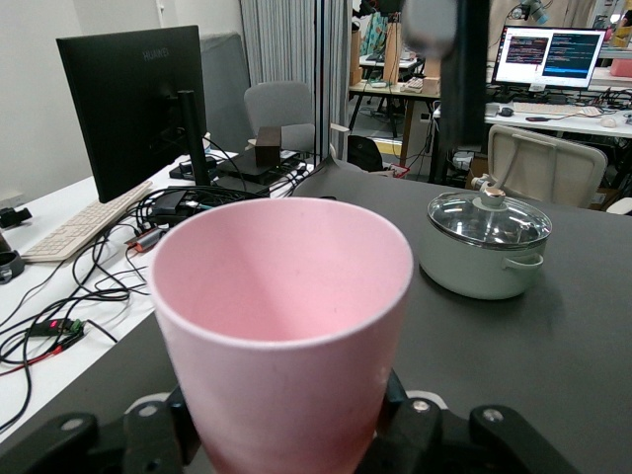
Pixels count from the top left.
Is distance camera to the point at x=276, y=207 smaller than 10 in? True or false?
True.
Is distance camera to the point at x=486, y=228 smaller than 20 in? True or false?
False.
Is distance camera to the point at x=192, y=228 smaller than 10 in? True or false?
True.
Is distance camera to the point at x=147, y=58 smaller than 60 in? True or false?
True.
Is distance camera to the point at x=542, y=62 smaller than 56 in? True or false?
False.
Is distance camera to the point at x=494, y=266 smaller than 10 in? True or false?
False.
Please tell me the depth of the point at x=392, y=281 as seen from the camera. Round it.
5 in.
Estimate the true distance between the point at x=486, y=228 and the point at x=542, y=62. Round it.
83 in.
